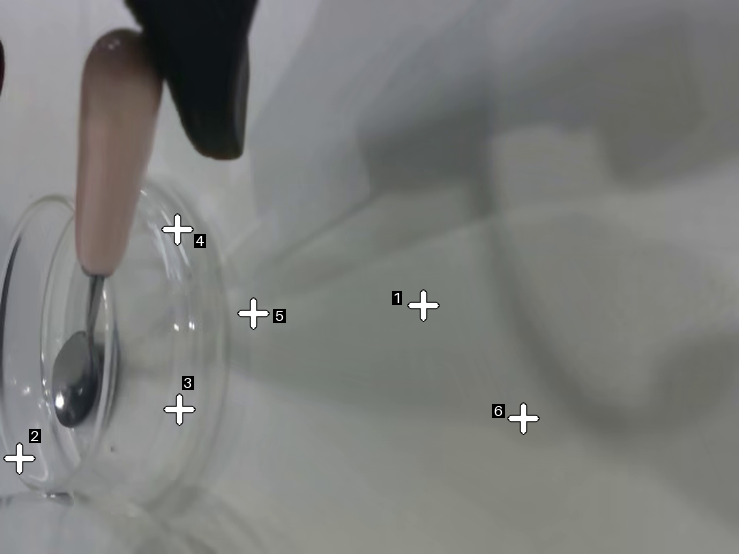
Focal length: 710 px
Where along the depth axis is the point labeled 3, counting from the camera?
17.9cm.
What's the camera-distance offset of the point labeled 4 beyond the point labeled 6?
7.5cm.
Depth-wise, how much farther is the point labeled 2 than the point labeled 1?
12.0cm.
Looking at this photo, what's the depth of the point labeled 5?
16.1cm.
